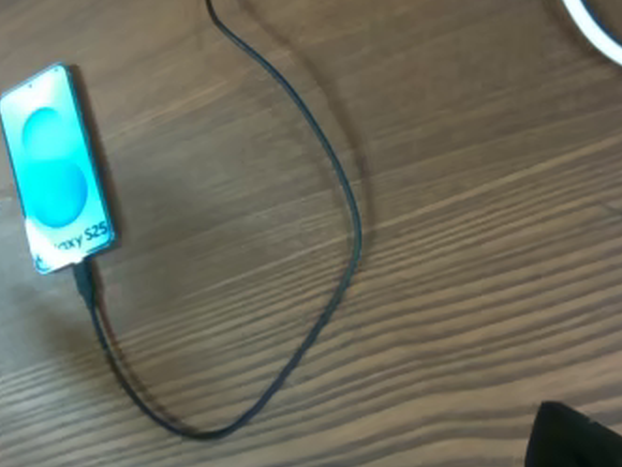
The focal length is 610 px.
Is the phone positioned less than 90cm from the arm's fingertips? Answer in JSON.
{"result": true}
